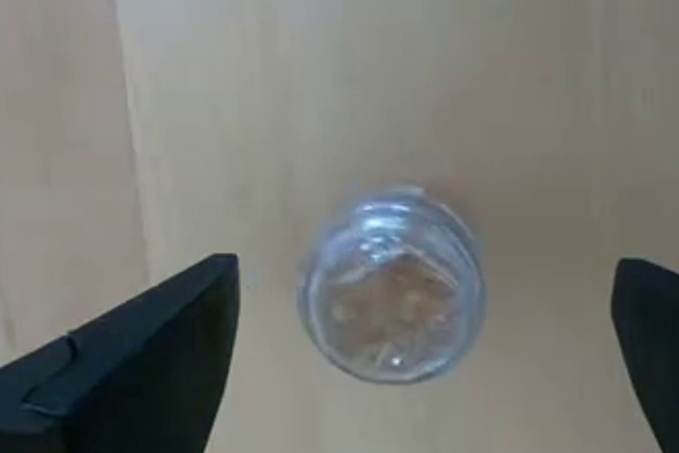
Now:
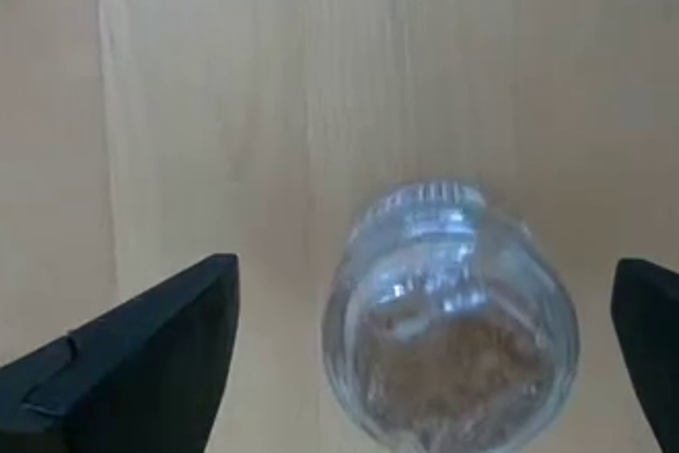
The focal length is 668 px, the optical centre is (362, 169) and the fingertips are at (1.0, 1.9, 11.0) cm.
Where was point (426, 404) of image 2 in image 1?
[371, 333]
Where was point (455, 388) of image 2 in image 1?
[390, 319]
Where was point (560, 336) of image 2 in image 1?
[466, 279]
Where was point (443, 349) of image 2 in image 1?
[378, 291]
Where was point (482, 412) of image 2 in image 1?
[412, 335]
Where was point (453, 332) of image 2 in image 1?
[385, 279]
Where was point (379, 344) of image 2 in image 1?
[333, 293]
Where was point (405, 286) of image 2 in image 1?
[350, 249]
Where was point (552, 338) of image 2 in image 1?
[459, 279]
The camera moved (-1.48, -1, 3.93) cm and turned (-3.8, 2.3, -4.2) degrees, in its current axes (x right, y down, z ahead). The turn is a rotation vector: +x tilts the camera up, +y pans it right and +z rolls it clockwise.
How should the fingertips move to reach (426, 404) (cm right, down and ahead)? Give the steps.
Match in image 1: (371, 333)
Lens distortion: small
With the camera's turn undone = (371, 333) rotated by (3.8, -2.3, 4.2) degrees = (334, 286)
Shift in y = 286 − 404 = -118 px
Pixels from centre = 286 − 169 = 117 px
Depth = (focal length × move down − pixels from centre × move ahead) / shift = (668 × (-1) − 117 × 3.93) / (-118) = (-668 − 459.81) / (-118) = -1127.81 / (-118) = 9.6 cm
Right of the camera = (x − centre x) × depth / focal length = (426 − 362) × 9.6 / 668 = 0.9 cm
Down from the camera = (y − centre y) × depth / focal length = (404 − 169) × 9.6 / 668 = 3.4 cm
From the fingertips = (right, down, depth) − fingertips = (0.9, 3.4, 9.6) − (1.0, 1.9, 11.0) = (-0.1, 1.5, -1.4) cm
Would closing now pinch that exact spot? yes
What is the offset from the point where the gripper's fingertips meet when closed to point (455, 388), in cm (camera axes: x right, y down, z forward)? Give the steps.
Match in image 1: (390, 319)
Lens distortion: small
With the camera's turn undone = (390, 319) rotated by (3.8, -2.3, 4.2) degrees = (354, 274)
Shift in y = 274 − 388 = -114 px
Pixels from centre = 274 − 169 = 105 px
Depth = (focal length × move down − pixels from centre × move ahead) / shift = (668 × (-1) − 105 × 3.93) / (-114) = (-668 − 412.65) / (-114) = -1080.65 / (-114) = 9.5 cm
Right of the camera = (x − centre x) × depth / focal length = (455 − 362) × 9.5 / 668 = 1.3 cm
Down from the camera = (y − centre y) × depth / focal length = (388 − 169) × 9.5 / 668 = 3.1 cm
From the fingertips = (right, down, depth) − fingertips = (1.3, 3.1, 9.5) − (1.0, 1.9, 11.0) = (0.3, 1.2, -1.5) cm
Would closing now pinch that exact spot? yes
